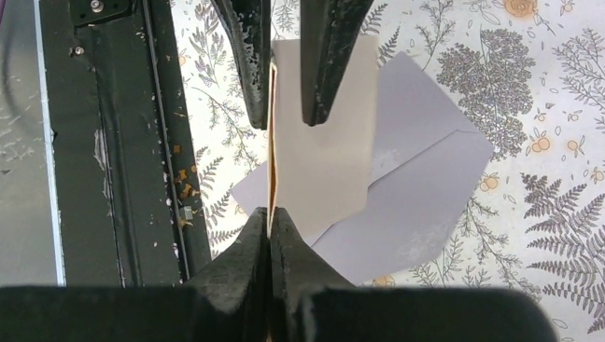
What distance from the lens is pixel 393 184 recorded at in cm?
38.4

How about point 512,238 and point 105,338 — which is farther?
point 512,238

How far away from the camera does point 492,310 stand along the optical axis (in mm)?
33

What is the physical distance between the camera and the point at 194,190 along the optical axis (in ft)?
1.347

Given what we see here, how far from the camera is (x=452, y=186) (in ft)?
1.249

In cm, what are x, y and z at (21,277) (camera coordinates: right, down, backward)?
(-28.7, 10.9, -39.0)

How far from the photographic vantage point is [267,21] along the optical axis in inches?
3.85

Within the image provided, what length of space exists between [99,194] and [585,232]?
456 millimetres

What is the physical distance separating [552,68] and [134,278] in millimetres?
447

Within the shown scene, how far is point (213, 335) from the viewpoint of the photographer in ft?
0.129

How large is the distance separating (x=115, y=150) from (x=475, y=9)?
0.393 m

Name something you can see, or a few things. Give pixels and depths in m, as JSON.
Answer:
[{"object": "grey envelope", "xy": [425, 181], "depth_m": 0.383}]

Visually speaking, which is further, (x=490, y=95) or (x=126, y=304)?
(x=490, y=95)

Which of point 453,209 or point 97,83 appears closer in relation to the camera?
point 453,209

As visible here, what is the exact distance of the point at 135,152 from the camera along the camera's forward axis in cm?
40.7

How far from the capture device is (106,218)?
394 mm

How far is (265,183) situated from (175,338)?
1.194 ft

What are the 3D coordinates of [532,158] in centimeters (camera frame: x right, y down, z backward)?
(20.8, -1.1, -38.1)
